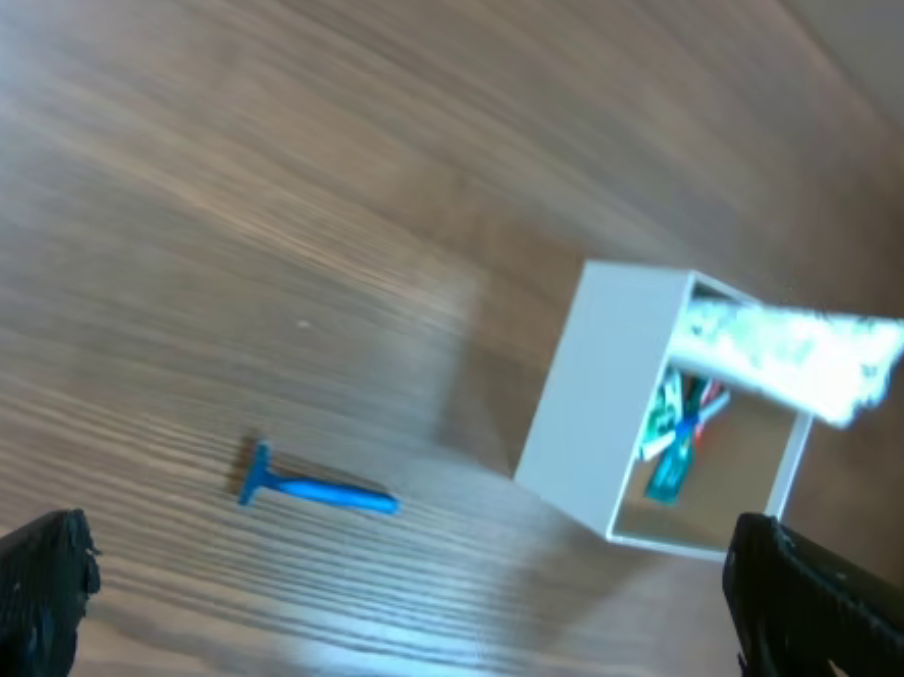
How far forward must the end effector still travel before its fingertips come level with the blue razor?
Roughly 26.6 centimeters.
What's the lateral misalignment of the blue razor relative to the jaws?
Best guess: 5.0 centimeters to the left.
